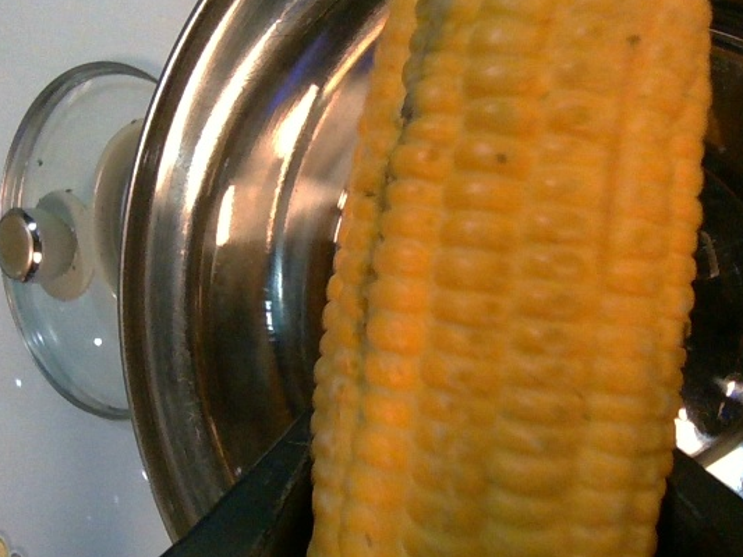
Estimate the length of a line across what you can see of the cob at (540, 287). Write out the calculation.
Actual size ≈ 4.4 cm
Edge pixels: (334, 266), (692, 303)
Size in the image = √((692 − 334)² + (303 − 266)²) = 360 px
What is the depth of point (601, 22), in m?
0.062
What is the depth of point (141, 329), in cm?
16.5
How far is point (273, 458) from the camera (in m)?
0.073
